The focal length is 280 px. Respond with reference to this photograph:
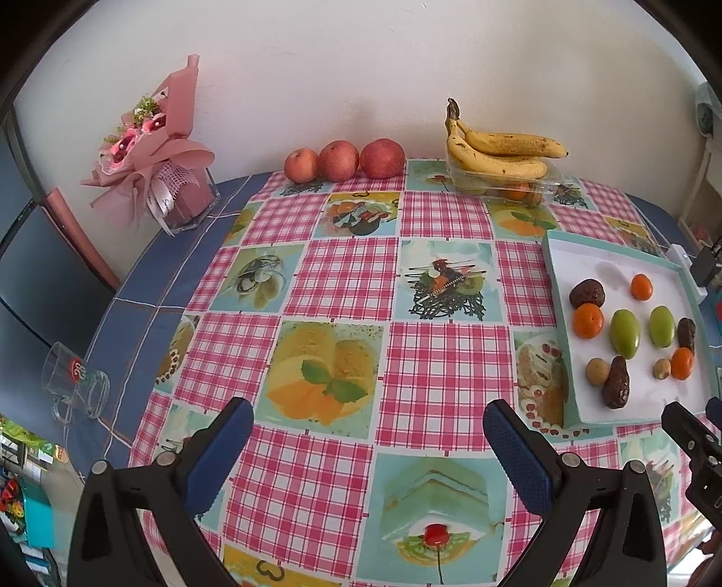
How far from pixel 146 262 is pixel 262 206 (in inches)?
11.51

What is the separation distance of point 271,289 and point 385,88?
40.4cm

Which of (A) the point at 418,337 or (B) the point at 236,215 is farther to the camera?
(B) the point at 236,215

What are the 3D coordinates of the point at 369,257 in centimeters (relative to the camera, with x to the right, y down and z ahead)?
(0.4, -7.3, 33.2)

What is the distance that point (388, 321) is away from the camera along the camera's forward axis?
281 millimetres

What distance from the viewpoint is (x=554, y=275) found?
0.787 ft

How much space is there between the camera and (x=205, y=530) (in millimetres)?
172

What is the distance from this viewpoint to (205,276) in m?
0.371

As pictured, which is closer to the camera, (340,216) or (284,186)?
(340,216)

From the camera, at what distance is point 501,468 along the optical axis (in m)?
0.185

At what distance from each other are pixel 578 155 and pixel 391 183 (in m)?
0.401

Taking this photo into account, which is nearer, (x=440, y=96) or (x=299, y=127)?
(x=440, y=96)

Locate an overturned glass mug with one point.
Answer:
(75, 384)

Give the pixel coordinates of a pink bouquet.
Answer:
(154, 149)

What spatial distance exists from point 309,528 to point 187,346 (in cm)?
25.9

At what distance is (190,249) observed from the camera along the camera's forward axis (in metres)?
0.424

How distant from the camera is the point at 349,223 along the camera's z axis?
37.0cm

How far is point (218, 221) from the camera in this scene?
0.456m

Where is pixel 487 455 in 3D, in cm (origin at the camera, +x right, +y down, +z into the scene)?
(10.0, 11.4, 19.4)
